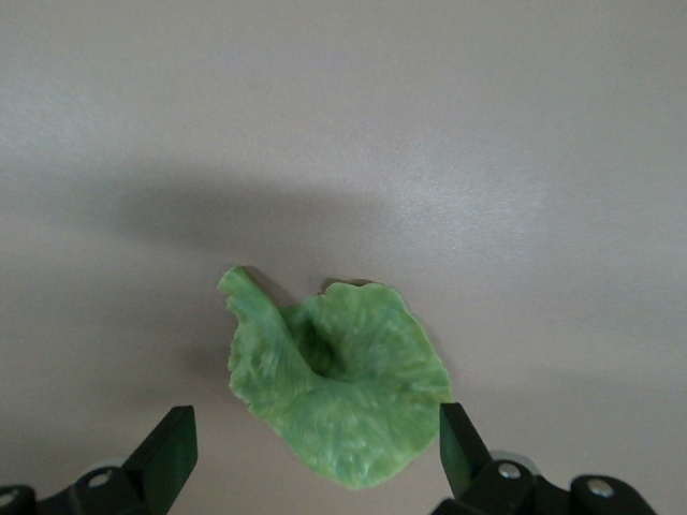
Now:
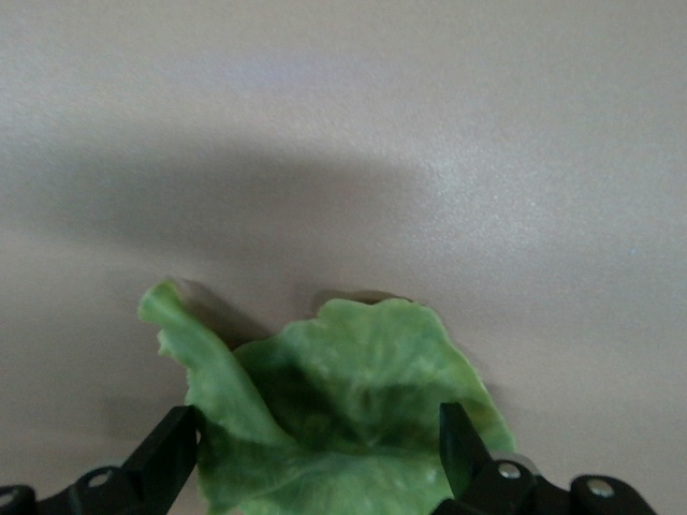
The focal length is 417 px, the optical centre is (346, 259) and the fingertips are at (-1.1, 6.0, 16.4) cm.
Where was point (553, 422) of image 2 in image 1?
[475, 363]
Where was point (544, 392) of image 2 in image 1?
[469, 344]
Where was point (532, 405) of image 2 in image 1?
[461, 352]
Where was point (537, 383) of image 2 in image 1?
[464, 338]
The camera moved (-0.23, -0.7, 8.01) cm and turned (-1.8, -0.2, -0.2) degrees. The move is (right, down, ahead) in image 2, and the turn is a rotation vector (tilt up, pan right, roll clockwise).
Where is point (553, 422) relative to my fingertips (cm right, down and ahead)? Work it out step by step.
Same point in image 1: (475, 363)
Lens distortion: small
Without the rotation = (475, 363) rotated by (1.8, 0.2, 0.2) degrees = (475, 350)
Shift in x = 475 − 553 = -78 px
Pixels from centre = 475 − 346 = 129 px
Depth = (focal length × move right − pixels from centre × move ahead) / shift = (417 × (-0.23) − 129 × 8.01) / (-78) = (-95.91 − 1033.29) / (-78) = -1129.2 / (-78) = 14.5 cm
Right of the camera = (x − centre x) × depth / focal length = (553 − 346) × 14.5 / 417 = 7.2 cm
Down from the camera = (y − centre y) × depth / focal length = (422 − 259) × 14.5 / 417 = 5.7 cm
Offset = (right, down, depth) − fingertips = (7.2, 5.7, 14.5) − (-1.1, 6.0, 16.4) = (8.3, -0.3, -1.9) cm
If I closed now, would that point be between the fingertips? no
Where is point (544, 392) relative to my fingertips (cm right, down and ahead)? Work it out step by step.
Same point in image 1: (469, 344)
Lens distortion: small
Without the rotation = (469, 344) rotated by (1.8, 0.2, 0.2) degrees = (470, 331)
Shift in x = 470 − 544 = -74 px
Pixels from centre = 470 − 346 = 124 px
Depth = (focal length × move right − pixels from centre × move ahead) / shift = (417 × (-0.23) − 124 × 8.01) / (-74) = (-95.91 − 993.24) / (-74) = -1089.15 / (-74) = 14.7 cm
Right of the camera = (x − centre x) × depth / focal length = (544 − 346) × 14.7 / 417 = 7.0 cm
Down from the camera = (y − centre y) × depth / focal length = (392 − 259) × 14.7 / 417 = 4.7 cm
Offset = (right, down, depth) − fingertips = (7.0, 4.7, 14.7) − (-1.1, 6.0, 16.4) = (8.1, -1.3, -1.7) cm
If I closed now, would that point be between the fingertips? no
